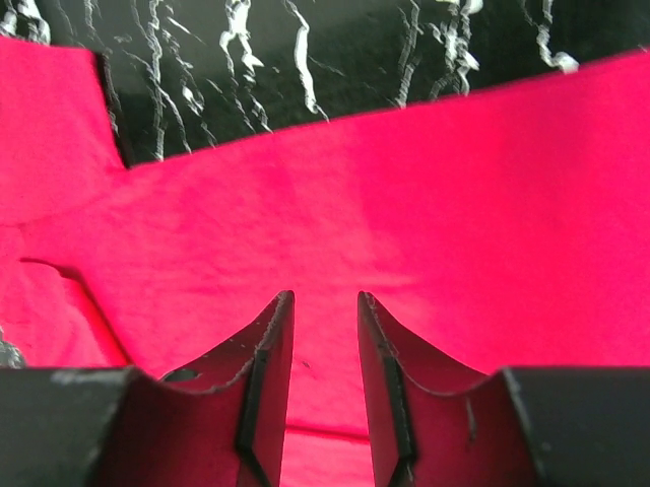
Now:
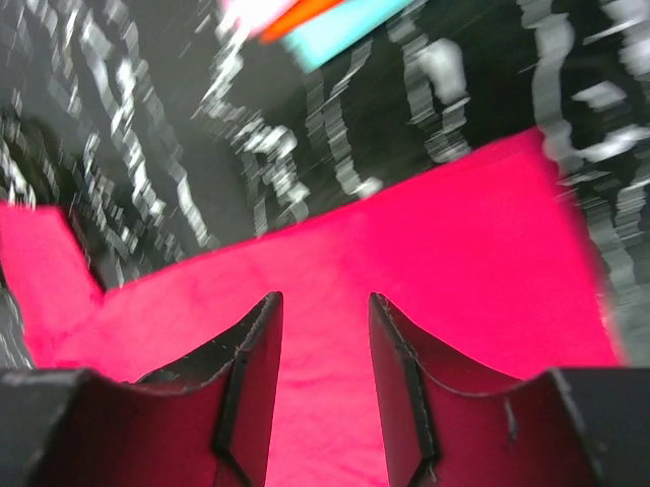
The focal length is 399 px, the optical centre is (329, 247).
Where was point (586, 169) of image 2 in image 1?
out of view
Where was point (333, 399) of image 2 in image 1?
[428, 305]
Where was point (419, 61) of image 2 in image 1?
out of view
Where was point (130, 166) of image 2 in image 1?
[226, 1]
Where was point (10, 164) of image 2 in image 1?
out of view
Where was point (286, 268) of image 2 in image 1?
[419, 147]
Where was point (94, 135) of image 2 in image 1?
out of view
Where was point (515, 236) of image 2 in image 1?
out of view
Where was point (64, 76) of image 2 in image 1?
out of view
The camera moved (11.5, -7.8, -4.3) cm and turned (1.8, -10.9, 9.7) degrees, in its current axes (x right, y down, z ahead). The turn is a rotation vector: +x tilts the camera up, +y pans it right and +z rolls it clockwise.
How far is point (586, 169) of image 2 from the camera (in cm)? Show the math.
In image 1: out of view, so can't triangulate
Depth by eye ≈ 16.7 cm
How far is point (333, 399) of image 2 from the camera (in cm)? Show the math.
In image 1: (428, 305)
Lens distortion: small
With the camera's turn undone = (428, 305) rotated by (-1.8, 10.9, -9.7) degrees = (524, 297)
Shift in x = 524 − 333 = 191 px
Pixels from centre = 524 − 329 = 195 px
Depth = (focal length × move right − pixels from centre × move ahead) ÷ shift = (399 × 11.5 − 195 × (-4.3)) ÷ 191 = (4588.5 − (-838.5)) ÷ 191 = 5427 ÷ 191 = 28.4 cm
